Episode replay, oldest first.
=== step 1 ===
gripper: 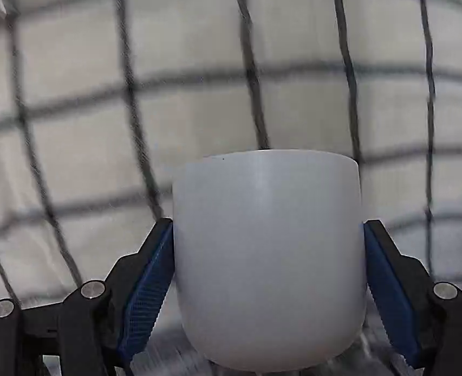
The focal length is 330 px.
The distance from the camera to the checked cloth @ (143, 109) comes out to 15 centimetres.
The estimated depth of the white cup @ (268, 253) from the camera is 9 centimetres.
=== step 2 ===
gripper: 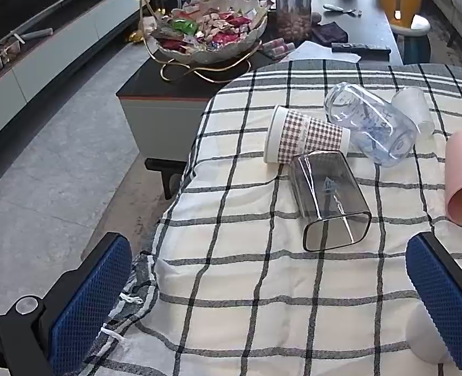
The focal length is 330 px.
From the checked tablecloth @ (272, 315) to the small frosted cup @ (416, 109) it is 32 centimetres.
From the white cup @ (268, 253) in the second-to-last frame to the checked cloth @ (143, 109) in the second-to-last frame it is 10 centimetres.
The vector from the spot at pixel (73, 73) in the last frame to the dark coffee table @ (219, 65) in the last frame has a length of 130 centimetres.
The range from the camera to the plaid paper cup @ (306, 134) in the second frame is 36 centimetres.
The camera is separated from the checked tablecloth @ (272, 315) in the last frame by 29 centimetres.
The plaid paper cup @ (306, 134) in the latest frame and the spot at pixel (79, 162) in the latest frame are 115 centimetres apart.
